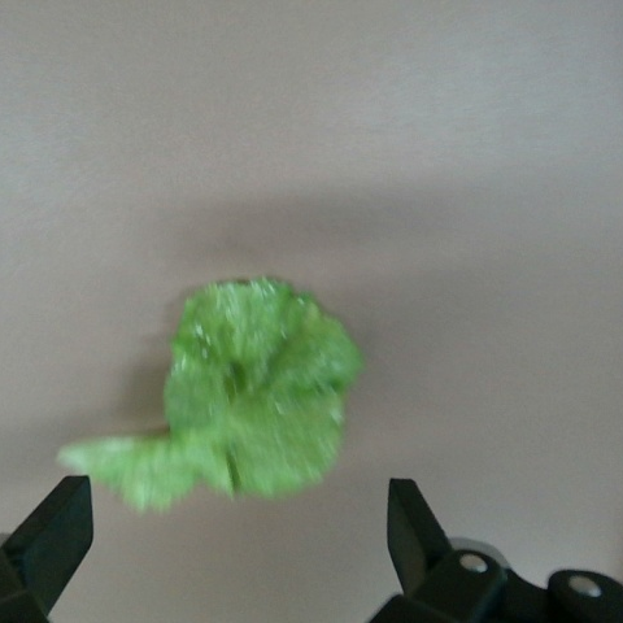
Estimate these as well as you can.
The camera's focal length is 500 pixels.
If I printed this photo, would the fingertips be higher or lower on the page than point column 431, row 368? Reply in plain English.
The fingertips are lower in the photo.

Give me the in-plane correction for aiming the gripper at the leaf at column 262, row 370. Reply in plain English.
In the plane perpendicular to the gripper's axis, the tool must move to align with the leaf at column 262, row 370 by 0.5 cm to the right and 2.3 cm up.

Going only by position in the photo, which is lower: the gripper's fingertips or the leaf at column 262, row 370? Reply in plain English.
In the photo, the gripper's fingertips appear lower than the leaf at column 262, row 370.

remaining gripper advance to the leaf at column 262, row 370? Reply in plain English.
The gripper's remaining advance to be level with the leaf at column 262, row 370 is 11.4 cm.

